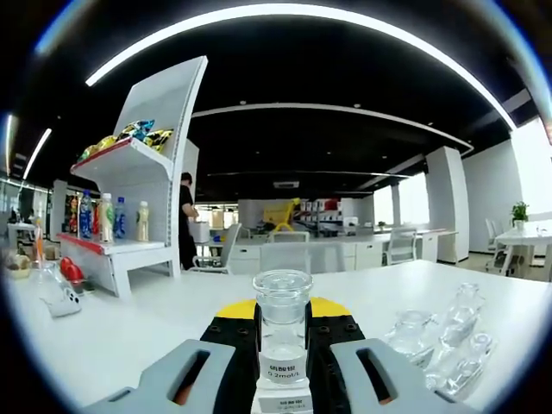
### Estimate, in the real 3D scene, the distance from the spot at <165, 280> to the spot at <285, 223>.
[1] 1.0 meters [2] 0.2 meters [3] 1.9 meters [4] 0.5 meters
3

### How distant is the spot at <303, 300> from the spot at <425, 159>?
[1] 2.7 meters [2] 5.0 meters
2

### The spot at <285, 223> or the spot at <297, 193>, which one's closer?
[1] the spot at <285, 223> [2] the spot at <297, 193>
1

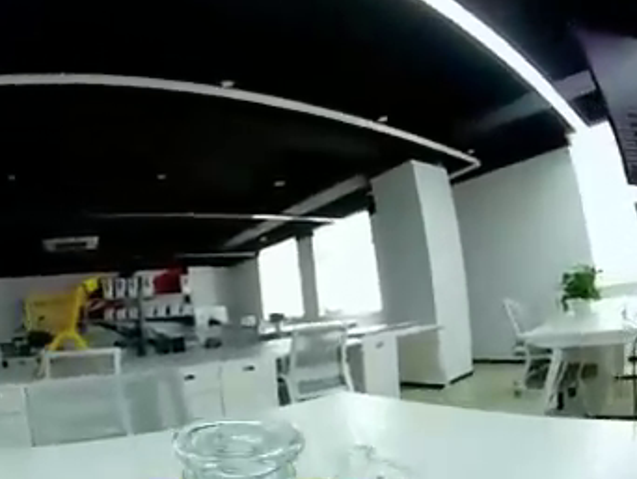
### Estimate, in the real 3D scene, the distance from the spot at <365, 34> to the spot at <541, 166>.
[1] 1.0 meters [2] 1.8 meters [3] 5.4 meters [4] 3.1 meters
4

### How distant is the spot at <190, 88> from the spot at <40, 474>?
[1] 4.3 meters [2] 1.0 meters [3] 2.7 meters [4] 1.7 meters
3

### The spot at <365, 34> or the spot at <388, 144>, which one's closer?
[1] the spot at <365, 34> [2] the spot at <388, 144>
1

